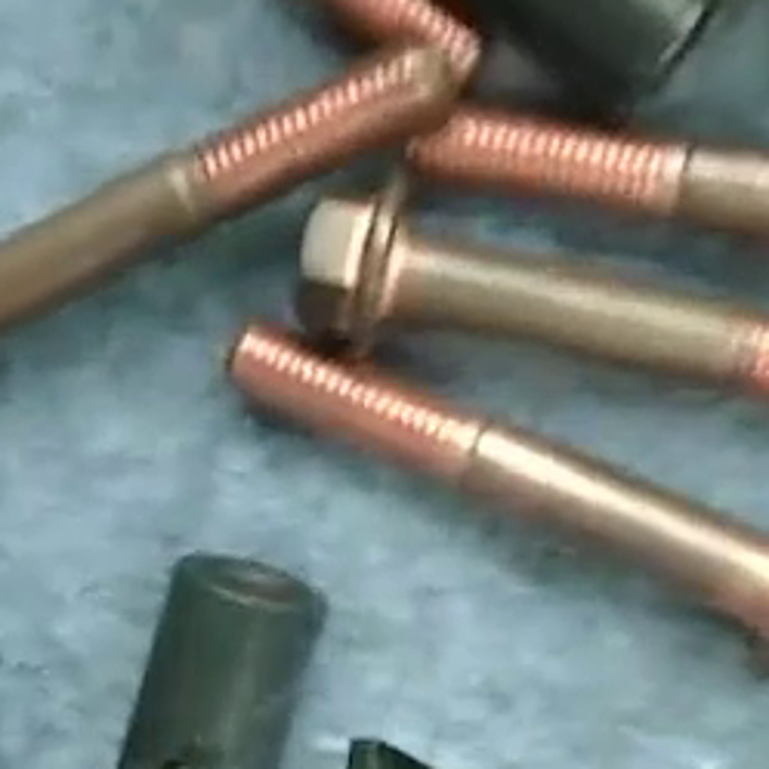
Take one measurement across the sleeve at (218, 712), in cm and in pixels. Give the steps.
Real size: about 1.8 cm
Endpoints: (140, 690), (288, 733)
Size in pixels = sqrt((288 - 140)^2 + (733 - 690)^2) = 154 px
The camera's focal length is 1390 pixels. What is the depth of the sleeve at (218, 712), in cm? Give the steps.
Depth = focal length * real size / size in pixels = 1390 * 1.8 / 154 = 16.2 cm
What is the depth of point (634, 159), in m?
0.144
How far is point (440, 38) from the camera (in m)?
0.146
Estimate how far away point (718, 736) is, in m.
0.158
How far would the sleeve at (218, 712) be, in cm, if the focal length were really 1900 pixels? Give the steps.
Depth = focal length * real size / size in pixels = 1900 * 1.8 / 154 = 22.2 cm
